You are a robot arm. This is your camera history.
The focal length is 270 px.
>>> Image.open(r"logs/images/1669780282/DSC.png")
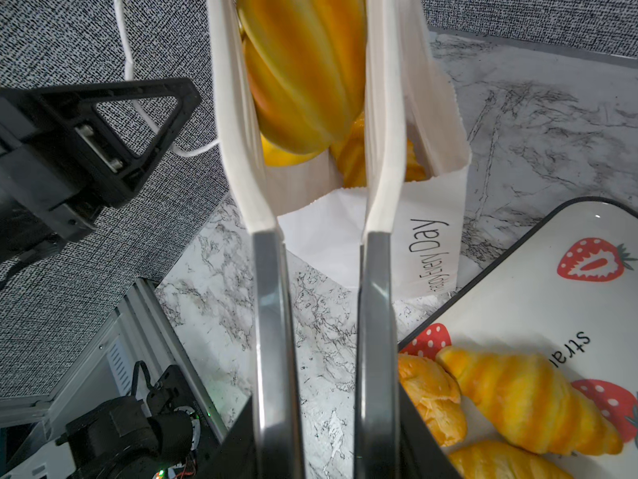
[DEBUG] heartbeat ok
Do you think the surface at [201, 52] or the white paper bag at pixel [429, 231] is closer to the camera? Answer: The white paper bag at pixel [429, 231].
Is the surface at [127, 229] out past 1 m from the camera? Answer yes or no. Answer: No.
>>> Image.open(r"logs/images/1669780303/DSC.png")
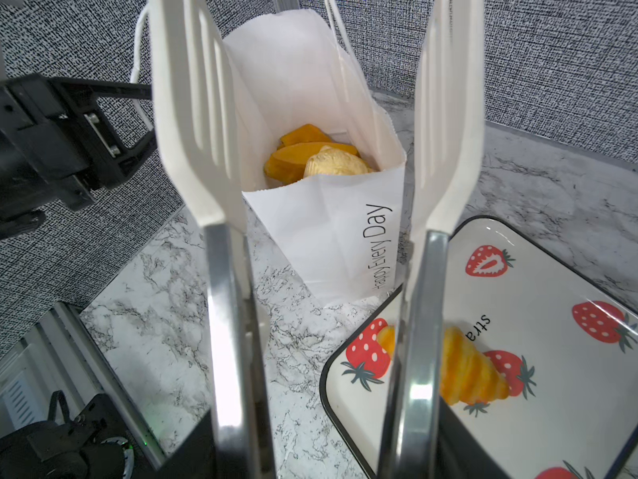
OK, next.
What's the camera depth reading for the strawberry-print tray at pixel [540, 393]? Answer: 0.305 m.
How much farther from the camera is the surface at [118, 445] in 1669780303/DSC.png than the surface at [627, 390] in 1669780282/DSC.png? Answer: 0.139 m.
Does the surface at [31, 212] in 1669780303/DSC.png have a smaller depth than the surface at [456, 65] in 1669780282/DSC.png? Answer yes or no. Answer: Yes.
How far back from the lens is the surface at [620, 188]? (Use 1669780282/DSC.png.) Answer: 0.290 m.
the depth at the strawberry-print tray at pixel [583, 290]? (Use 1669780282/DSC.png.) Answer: 0.273 m.
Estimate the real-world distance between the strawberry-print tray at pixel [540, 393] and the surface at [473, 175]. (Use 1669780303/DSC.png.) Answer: 0.379 m.
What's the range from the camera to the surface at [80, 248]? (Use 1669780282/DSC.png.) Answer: 0.502 m.
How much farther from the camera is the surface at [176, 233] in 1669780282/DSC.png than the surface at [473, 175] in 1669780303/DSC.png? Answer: 0.548 m.
